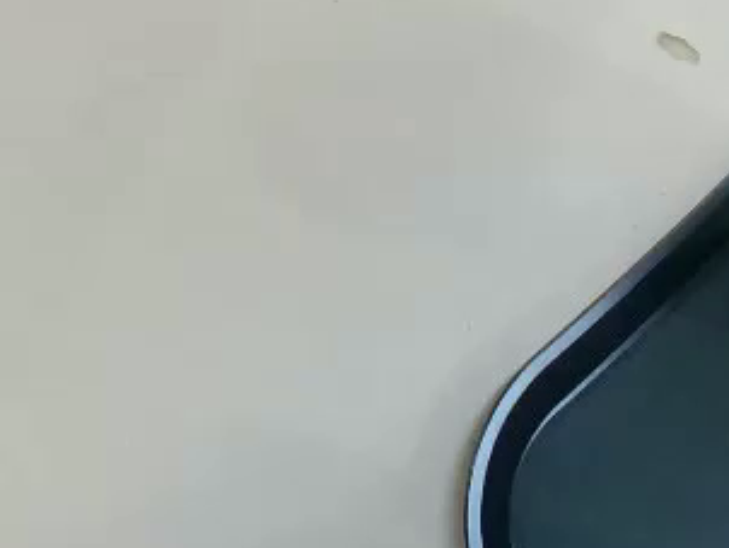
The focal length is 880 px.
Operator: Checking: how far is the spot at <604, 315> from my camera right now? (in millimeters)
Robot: 247 mm from the camera.
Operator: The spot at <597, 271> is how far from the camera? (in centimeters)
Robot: It's 25.6 cm away.
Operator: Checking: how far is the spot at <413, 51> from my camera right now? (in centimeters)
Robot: The spot at <413, 51> sits about 27.7 cm away.
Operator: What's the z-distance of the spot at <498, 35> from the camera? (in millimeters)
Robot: Maybe 281 mm.
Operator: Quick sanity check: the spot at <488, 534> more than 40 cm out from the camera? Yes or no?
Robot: No
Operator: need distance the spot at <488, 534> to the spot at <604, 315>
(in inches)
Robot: Just about 2.8 in.
